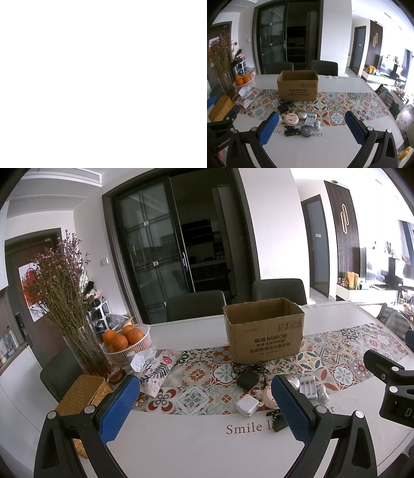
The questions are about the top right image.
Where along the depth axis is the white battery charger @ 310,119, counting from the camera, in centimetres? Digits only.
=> 38.1
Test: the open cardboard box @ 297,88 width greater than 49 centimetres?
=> No.
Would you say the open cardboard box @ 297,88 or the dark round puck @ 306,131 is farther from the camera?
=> open cardboard box
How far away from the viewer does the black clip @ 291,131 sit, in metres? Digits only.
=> 0.306
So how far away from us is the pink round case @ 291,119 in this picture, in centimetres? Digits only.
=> 35.3
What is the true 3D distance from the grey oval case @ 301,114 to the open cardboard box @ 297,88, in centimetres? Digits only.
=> 14.4
